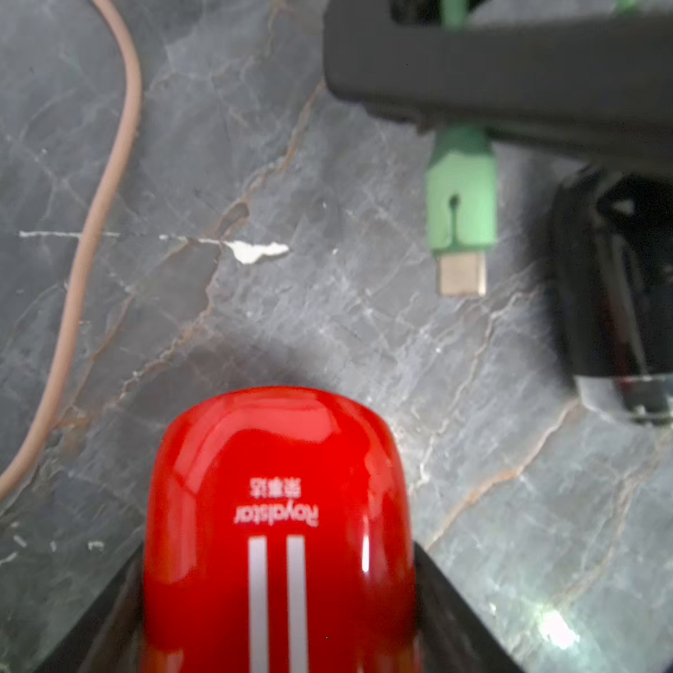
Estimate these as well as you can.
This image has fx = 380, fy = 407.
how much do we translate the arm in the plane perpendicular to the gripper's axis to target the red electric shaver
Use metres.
The end effector points straight at the red electric shaver after shifting 0.00 m left and 0.03 m up.

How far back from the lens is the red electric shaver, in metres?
Seen from the camera, the red electric shaver lies at a depth of 0.07 m.

